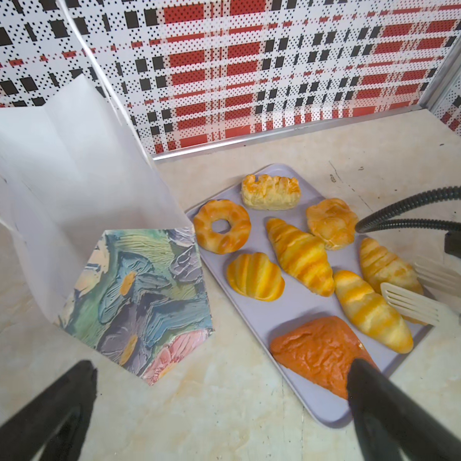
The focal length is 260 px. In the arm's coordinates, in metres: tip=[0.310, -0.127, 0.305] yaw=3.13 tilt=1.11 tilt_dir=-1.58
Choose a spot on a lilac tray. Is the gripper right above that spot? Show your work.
Lilac tray: at (281, 312)
Where the gripper would land: (221, 418)
Offset right in the image ≈ 0.095 m
Offset up in the image ≈ 0.126 m
Image right, in the arm's axes = (cos(yaw), sin(yaw)) = (cos(3.13), sin(3.13)) = (-1.000, 0.012)
Image up, in the arm's axes = (-sin(yaw), cos(yaw)) = (-0.012, -1.000)
Move = offset right × image right + offset up × image up = 0.095 × (-1.000, 0.012) + 0.126 × (-0.012, -1.000) = (-0.097, -0.125) m
Target = tip + move = (0.310, -0.127) + (-0.097, -0.125) = (0.213, -0.252) m
Distance to move = √((-0.097)² + (-0.125)²) = 0.158 m
Lined up (within 0.02 m)? 0.158 ≥ 0.02, so no
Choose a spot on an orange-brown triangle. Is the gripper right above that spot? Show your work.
Orange-brown triangle: at (317, 351)
Where the gripper would land: (221, 418)
Offset right in the image ≈ 0.123 m
Offset up in the image ≈ 0.062 m
Image right, in the arm's axes = (cos(yaw), sin(yaw)) = (cos(3.13), sin(3.13)) = (-1.000, 0.012)
Image up, in the arm's axes = (-sin(yaw), cos(yaw)) = (-0.012, -1.000)
Move = offset right × image right + offset up × image up = 0.123 × (-1.000, 0.012) + 0.062 × (-0.012, -1.000) = (-0.124, -0.061) m
Target = tip + move = (0.310, -0.127) + (-0.124, -0.061) = (0.186, -0.188) m
Distance to move = √((-0.124)² + (-0.061)²) = 0.138 m
Lined up (within 0.02 m)? 0.138 ≥ 0.02, so no
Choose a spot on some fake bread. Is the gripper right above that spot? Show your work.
Fake bread: at (299, 255)
Where the gripper would land: (221, 418)
Offset right in the image ≈ 0.125 m
Offset up in the image ≈ 0.193 m
Image right, in the arm's axes = (cos(yaw), sin(yaw)) = (cos(3.13), sin(3.13)) = (-1.000, 0.012)
Image up, in the arm's axes = (-sin(yaw), cos(yaw)) = (-0.012, -1.000)
Move = offset right × image right + offset up × image up = 0.125 × (-1.000, 0.012) + 0.193 × (-0.012, -1.000) = (-0.127, -0.192) m
Target = tip + move = (0.310, -0.127) + (-0.127, -0.192) = (0.183, -0.319) m
Distance to move = √((-0.127)² + (-0.192)²) = 0.230 m
Lined up (within 0.02 m)? 0.230 ≥ 0.02, so no
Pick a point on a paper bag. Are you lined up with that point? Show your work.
Paper bag: at (86, 172)
Where the gripper would land: (221, 418)
Offset right in the image ≈ -0.151 m
Offset up in the image ≈ 0.211 m
Image right, in the arm's axes = (cos(yaw), sin(yaw)) = (cos(3.13), sin(3.13)) = (-1.000, 0.012)
Image up, in the arm's axes = (-sin(yaw), cos(yaw)) = (-0.012, -1.000)
Move = offset right × image right + offset up × image up = -0.151 × (-1.000, 0.012) + 0.211 × (-0.012, -1.000) = (0.148, -0.213) m
Target = tip + move = (0.310, -0.127) + (0.148, -0.213) = (0.458, -0.340) m
Distance to move = √(0.148² + (-0.213)²) = 0.259 m
Lined up (within 0.02 m)? 0.259 ≥ 0.02, so no
